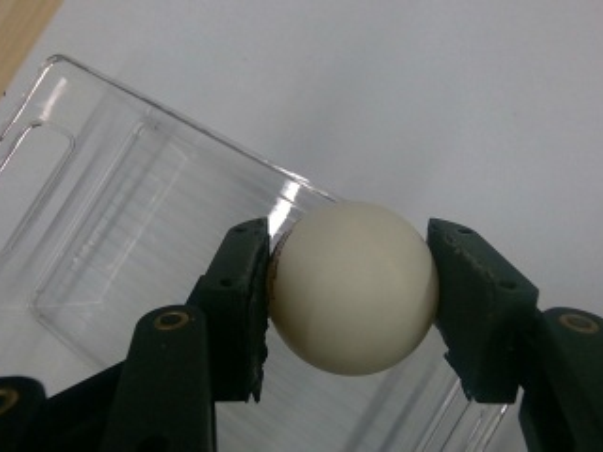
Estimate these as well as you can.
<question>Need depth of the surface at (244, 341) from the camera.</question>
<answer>Approximately 7.4 centimeters.</answer>
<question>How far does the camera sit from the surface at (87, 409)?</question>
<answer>Approximately 6.3 centimeters.</answer>
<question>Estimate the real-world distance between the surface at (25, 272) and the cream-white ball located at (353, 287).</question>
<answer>Approximately 29.1 centimeters.</answer>
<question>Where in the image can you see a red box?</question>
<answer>The camera can't see the red box from here.</answer>
